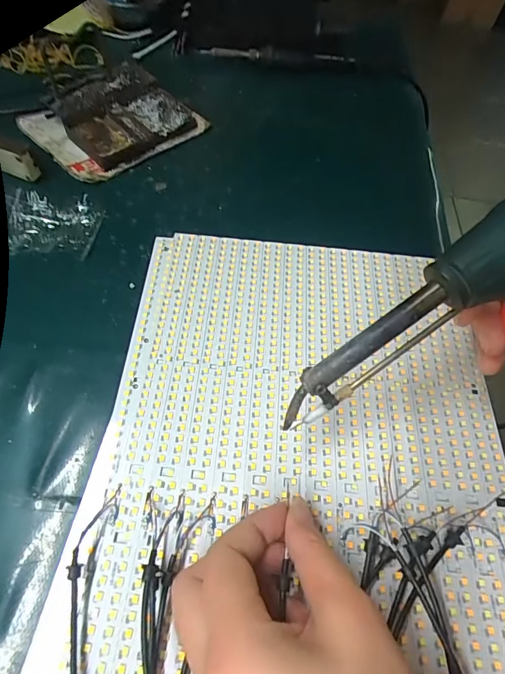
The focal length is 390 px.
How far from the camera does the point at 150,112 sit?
0.39 metres

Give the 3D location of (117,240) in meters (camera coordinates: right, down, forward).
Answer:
(-0.111, -0.079, 0.321)

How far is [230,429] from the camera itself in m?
0.24

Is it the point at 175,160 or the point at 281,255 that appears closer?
the point at 281,255

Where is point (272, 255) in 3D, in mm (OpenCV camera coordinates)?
(16, -66, 319)

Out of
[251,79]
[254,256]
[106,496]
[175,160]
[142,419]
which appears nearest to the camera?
[106,496]

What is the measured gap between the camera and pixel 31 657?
18.6 cm

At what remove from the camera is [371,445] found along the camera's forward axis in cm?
24.5

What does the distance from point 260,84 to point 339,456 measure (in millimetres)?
422

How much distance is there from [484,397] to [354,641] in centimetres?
18.8

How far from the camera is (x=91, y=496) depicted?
222 millimetres

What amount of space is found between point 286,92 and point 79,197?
0.908 ft

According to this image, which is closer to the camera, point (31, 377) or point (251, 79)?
point (31, 377)

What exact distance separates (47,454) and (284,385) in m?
0.15

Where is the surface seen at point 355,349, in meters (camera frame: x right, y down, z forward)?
(0.052, 0.006, 0.199)

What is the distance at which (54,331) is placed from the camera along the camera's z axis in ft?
0.90

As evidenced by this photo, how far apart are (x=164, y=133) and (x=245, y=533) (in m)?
0.35

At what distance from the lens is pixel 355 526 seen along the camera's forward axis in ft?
0.72

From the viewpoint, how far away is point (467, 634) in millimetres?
198

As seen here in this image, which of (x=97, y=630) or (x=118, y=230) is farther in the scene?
(x=118, y=230)

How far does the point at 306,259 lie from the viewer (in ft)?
1.05

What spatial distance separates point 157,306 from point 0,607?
0.19m

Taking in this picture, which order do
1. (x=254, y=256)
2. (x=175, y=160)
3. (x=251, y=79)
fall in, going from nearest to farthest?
(x=254, y=256)
(x=175, y=160)
(x=251, y=79)
